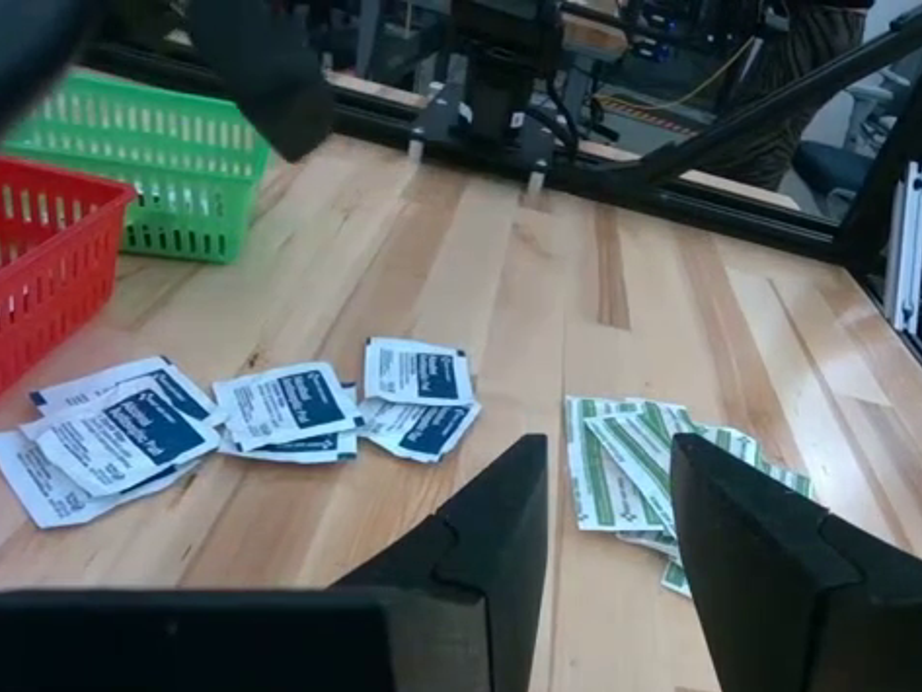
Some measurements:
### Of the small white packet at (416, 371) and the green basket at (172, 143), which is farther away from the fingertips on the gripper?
The green basket

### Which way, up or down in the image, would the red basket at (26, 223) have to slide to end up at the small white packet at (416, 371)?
Down

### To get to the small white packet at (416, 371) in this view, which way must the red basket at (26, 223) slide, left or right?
Right

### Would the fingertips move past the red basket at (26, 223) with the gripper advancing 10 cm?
No

